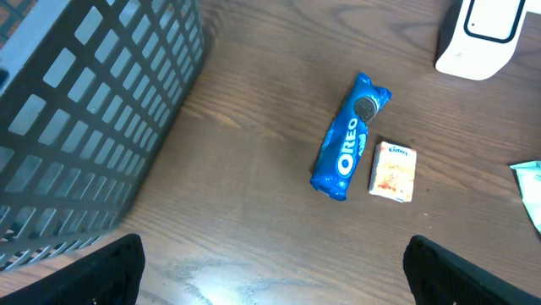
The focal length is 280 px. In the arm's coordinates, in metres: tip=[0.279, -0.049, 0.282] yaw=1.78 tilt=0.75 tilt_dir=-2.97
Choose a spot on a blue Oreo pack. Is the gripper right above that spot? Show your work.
Blue Oreo pack: at (342, 147)
Going straight down, the gripper lands at: (263, 239)
Error right in the picture ~ 0.108 m
Error up in the picture ~ 0.122 m
Picture right, in the arm's axes = (cos(yaw), sin(yaw)) = (cos(1.78), sin(1.78)) = (-0.208, 0.978)
Picture up, in the arm's axes = (-sin(yaw), cos(yaw)) = (-0.978, -0.208)
Move = error right * picture right + error up * picture up = 0.108 * (-0.208, 0.978) + 0.122 * (-0.978, -0.208) = (-0.142, 0.080) m
New position = tip + move = (0.279, -0.049) + (-0.142, 0.080) = (0.137, 0.031) m
Distance to move = sqrt((-0.142)**2 + 0.080**2) = 0.163 m
Lined up (within 0.02 m)? 0.163 >= 0.02, so no
